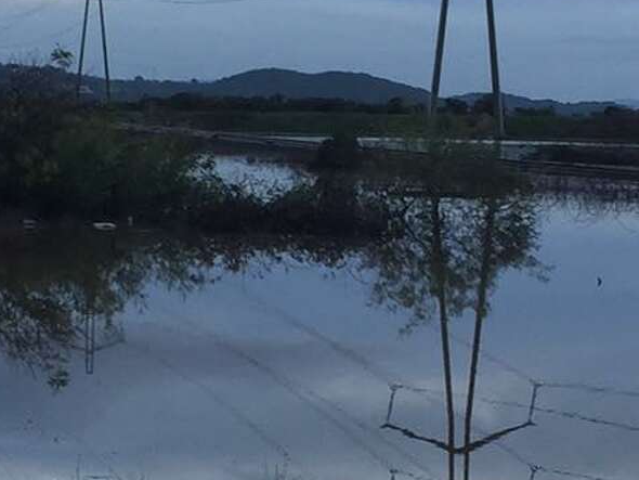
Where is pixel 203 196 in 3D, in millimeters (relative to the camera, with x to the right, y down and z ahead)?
(-2306, -858, 31607)

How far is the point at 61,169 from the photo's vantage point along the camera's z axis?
31873 mm

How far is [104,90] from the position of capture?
1927 inches

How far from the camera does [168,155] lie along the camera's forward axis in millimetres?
32405

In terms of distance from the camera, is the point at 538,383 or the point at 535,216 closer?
the point at 538,383

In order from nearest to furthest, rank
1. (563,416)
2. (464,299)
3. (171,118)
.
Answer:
(563,416), (464,299), (171,118)

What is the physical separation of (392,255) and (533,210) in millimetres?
4861

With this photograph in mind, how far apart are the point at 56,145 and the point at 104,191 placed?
4.34 feet

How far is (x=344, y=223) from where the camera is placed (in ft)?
100

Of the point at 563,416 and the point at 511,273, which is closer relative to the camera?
the point at 563,416

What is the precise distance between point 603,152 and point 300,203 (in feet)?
108

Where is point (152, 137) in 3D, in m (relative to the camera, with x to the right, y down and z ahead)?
(-3.52, -2.16, 33.57)

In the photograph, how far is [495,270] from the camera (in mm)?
25363

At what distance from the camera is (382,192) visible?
31.3 m

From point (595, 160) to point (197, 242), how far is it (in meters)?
31.0

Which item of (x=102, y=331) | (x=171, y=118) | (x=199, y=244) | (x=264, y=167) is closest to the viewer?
(x=102, y=331)

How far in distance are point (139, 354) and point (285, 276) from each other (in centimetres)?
809

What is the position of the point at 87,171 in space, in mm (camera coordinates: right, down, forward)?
(-4626, -1359, 31802)

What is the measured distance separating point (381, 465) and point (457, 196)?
2034 centimetres

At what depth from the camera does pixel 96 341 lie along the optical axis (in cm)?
1713

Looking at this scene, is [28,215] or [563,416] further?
[28,215]

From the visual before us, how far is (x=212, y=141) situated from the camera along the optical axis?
5721 centimetres

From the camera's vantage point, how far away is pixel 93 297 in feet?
67.6
